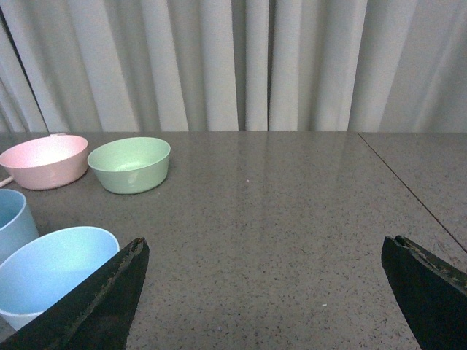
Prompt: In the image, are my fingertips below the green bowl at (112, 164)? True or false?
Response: true

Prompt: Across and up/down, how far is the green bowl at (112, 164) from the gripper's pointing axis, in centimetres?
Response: left 20.3 cm / down 14.3 cm

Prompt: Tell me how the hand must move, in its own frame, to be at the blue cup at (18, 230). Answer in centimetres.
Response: left 18.5 cm / down 8.6 cm / forward 10.7 cm

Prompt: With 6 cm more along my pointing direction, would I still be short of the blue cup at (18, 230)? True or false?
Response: true

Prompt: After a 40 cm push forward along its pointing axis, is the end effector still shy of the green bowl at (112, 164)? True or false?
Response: false

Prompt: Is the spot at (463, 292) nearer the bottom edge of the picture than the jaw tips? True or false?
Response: true

